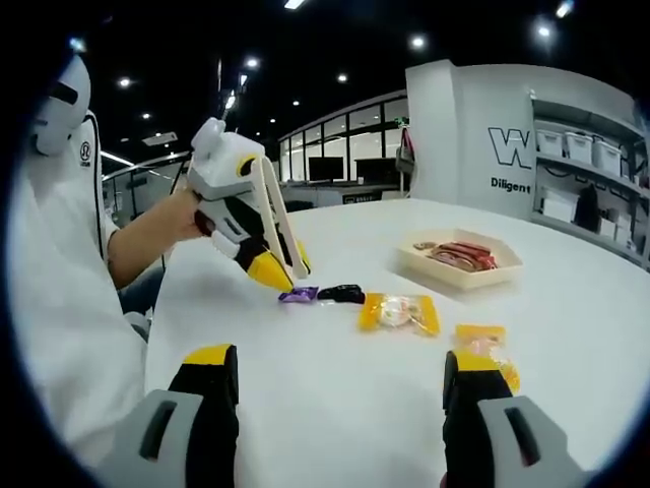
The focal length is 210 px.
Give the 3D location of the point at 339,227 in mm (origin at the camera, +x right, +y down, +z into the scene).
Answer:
(11, -61, 535)

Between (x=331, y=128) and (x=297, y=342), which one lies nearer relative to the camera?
(x=297, y=342)

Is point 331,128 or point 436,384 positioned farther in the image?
point 331,128

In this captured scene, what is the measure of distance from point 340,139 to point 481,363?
14.603ft

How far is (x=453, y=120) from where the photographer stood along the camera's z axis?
74.45 inches

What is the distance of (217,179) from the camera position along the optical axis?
18.0cm

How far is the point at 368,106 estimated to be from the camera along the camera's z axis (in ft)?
10.432

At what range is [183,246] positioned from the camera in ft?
1.423

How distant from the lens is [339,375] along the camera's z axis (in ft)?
0.442

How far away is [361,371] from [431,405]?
0.057m

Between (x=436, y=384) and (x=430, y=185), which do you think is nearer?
(x=436, y=384)

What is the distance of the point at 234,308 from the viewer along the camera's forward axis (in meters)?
0.213

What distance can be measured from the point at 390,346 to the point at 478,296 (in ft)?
0.462

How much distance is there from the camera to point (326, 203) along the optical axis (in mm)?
2349

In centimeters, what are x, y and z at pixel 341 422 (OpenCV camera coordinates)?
(0.4, 10.2, 9.8)

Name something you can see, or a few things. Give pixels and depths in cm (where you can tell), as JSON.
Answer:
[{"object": "purple candy", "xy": [298, 295], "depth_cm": 22.9}, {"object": "black candy", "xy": [342, 294], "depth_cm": 22.7}, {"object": "beige container", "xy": [462, 266]}, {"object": "yellow packet", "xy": [398, 313], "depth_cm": 18.0}]

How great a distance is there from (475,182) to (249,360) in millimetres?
2812

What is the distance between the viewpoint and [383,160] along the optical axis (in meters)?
2.698
